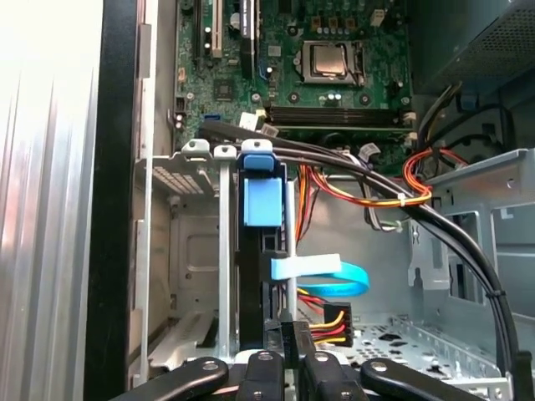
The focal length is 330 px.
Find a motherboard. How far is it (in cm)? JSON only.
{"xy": [318, 67], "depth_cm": 34.7}
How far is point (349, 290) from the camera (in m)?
0.216
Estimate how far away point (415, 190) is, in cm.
29.8
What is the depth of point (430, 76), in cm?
33.5
